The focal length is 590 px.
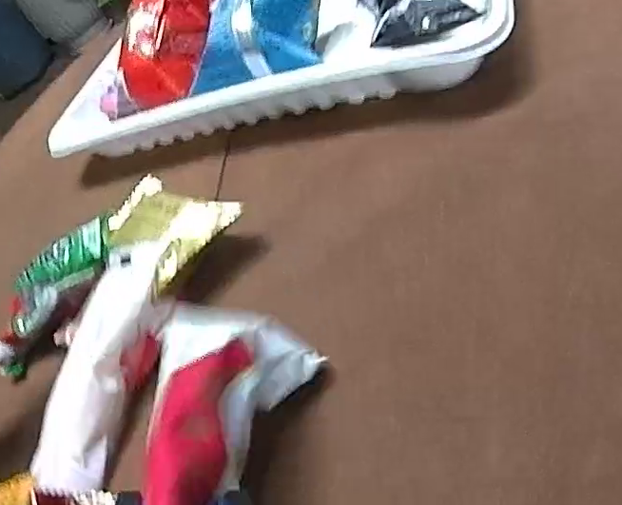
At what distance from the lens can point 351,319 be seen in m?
0.205

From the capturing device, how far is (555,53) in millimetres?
244

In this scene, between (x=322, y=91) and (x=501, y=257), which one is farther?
(x=322, y=91)

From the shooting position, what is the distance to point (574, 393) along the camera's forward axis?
15.1 centimetres

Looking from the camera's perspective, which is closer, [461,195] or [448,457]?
[448,457]

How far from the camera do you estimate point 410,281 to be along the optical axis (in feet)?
0.666

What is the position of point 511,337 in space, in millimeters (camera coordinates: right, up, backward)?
(62, -23, -172)

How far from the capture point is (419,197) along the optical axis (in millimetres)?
227

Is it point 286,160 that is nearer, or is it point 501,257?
point 501,257

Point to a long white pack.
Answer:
(98, 386)

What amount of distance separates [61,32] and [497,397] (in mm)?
2304

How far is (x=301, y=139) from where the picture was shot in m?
0.281

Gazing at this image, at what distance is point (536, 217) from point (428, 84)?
85 mm

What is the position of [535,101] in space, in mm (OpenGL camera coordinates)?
(97, 66, -230)

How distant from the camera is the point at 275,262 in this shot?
9.40 inches

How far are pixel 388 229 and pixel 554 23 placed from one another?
148mm

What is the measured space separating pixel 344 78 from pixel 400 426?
0.146 meters

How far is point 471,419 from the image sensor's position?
161 mm
